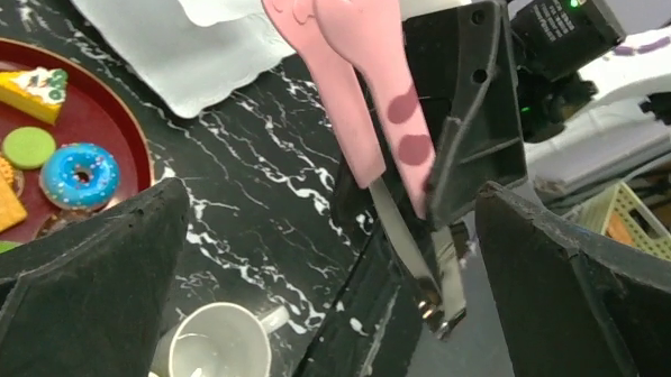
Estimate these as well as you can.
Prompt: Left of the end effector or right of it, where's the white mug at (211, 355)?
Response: Left.

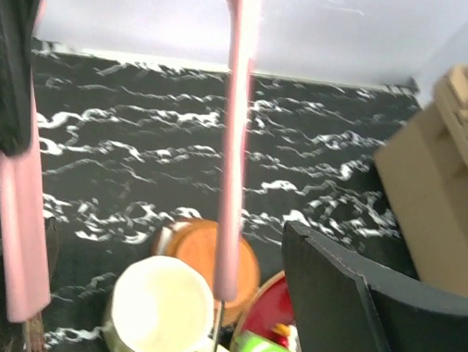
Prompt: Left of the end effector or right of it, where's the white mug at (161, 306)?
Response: Left.

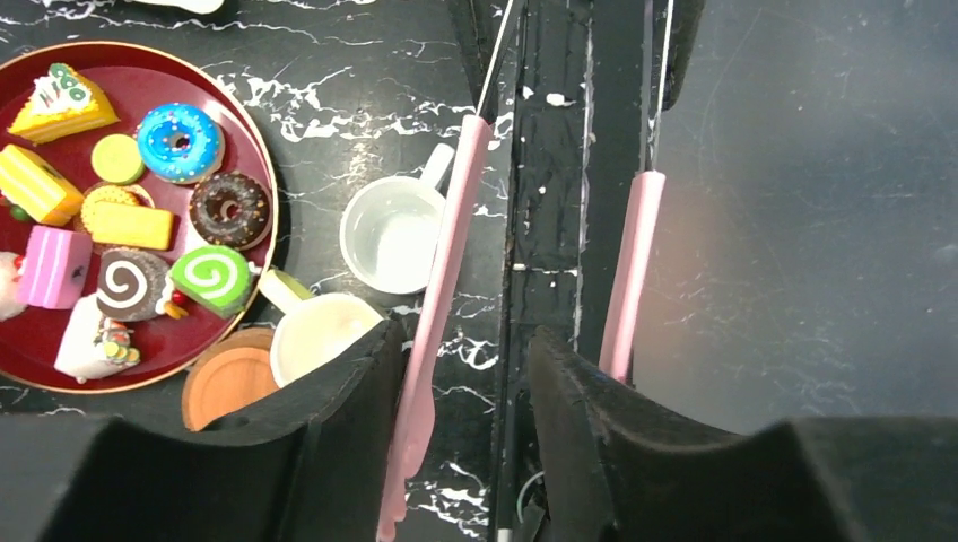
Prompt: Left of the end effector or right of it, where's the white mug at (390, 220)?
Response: Left.

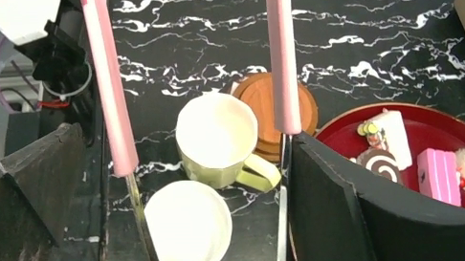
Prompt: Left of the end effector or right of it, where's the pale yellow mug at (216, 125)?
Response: Right.

